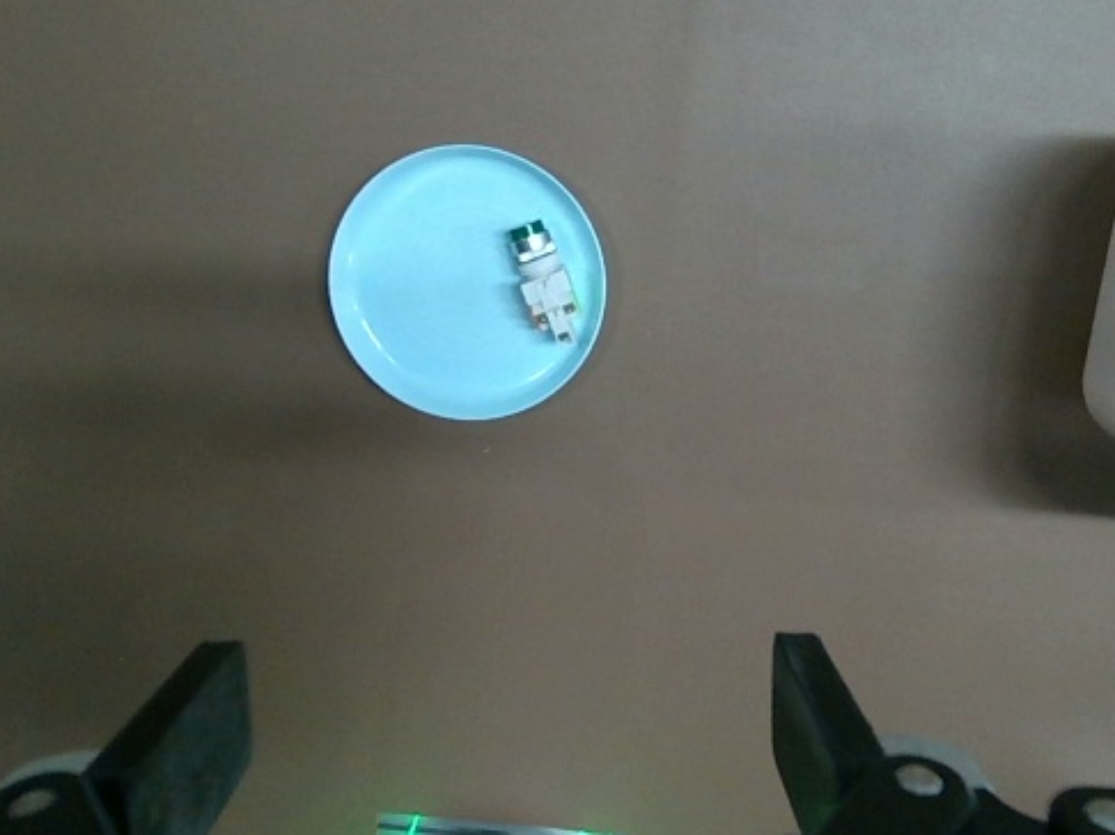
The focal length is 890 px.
Estimate the pale blue plate near (430, 310)'s real width, not how big it looks in the image. Measure in cm. Reply in plain English.

Looks like 18.4 cm.

Where along the depth axis is the pale blue plate near (430, 310), counting from the camera, in cm? Reply in plain English.

Around 60.4 cm.

